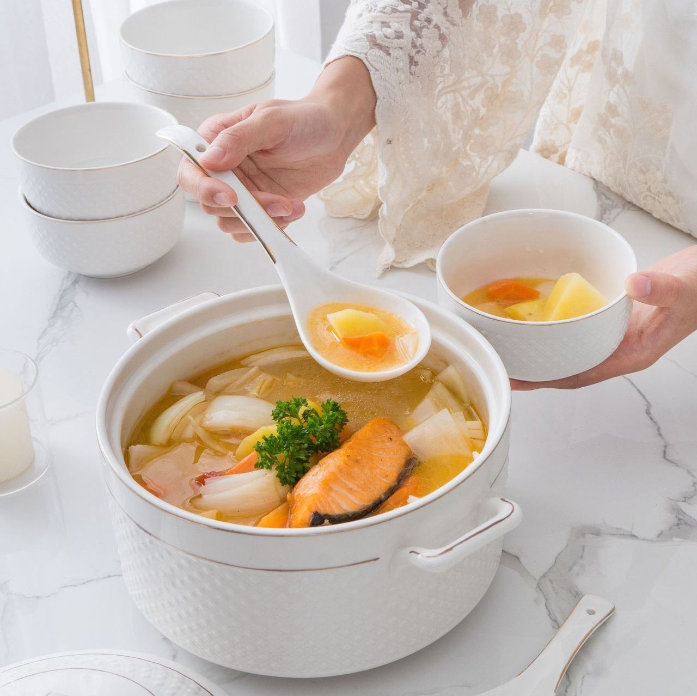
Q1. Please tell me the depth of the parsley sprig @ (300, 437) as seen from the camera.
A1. 70.8 centimetres

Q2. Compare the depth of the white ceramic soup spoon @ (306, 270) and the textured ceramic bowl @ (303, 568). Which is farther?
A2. The white ceramic soup spoon

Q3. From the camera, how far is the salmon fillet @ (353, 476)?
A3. 68.1 centimetres

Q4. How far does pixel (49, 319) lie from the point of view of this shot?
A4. 94.3 centimetres

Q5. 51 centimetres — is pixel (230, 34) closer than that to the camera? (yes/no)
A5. No

